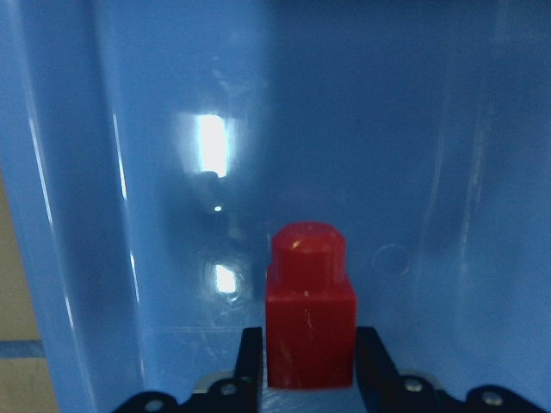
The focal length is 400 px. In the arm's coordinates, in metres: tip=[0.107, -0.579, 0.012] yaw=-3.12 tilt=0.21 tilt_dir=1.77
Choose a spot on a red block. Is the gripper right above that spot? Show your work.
Red block: pixel (311, 297)
Going straight down, the gripper lands at: (308, 351)
Offset right in the image ≈ 0.000 m
Offset up in the image ≈ 0.032 m
Image right, in the arm's axes = (cos(yaw), sin(yaw)) = (cos(-3.12), sin(-3.12)) = (-1.000, -0.022)
Image up, in the arm's axes = (-sin(yaw), cos(yaw)) = (0.022, -1.000)
Move = offset right * image right + offset up * image up = 0.000 * (-1.000, -0.022) + 0.032 * (0.022, -1.000) = (0.001, -0.032) m
Goal = tip + move = (0.107, -0.579) + (0.001, -0.032) = (0.108, -0.611) m
Length of the move = sqrt(0.001^2 + (-0.032)^2) = 0.032 m
Lined up (within 0.02 m)? 0.032 >= 0.02, so no
